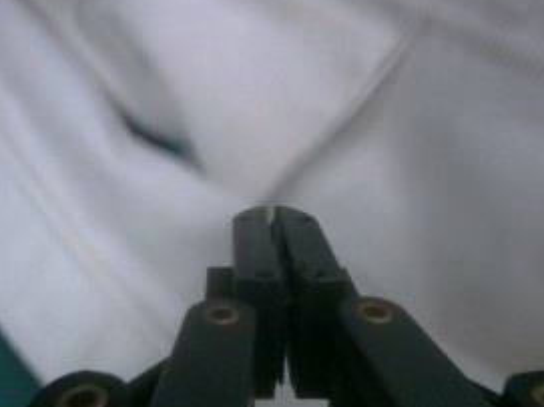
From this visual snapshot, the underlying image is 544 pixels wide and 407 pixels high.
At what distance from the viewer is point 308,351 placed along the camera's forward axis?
7.9cm

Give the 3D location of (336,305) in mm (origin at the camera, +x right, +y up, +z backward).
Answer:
(11, -18, -79)

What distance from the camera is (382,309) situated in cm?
7.3

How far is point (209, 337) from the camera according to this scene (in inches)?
2.51

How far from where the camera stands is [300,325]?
0.258 ft

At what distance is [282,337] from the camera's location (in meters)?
0.082

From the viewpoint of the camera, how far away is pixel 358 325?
2.68 inches

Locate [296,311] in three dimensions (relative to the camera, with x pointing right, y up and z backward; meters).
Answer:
(0.004, -0.020, -0.080)

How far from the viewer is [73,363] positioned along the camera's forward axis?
0.171 meters

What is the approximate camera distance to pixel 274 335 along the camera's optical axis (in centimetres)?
7.8

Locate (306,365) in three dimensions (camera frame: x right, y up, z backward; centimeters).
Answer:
(0.6, -2.9, -7.9)

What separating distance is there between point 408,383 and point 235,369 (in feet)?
0.072

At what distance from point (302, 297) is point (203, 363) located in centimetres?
2.6

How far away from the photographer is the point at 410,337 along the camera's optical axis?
66 mm

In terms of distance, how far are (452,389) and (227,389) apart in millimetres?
28
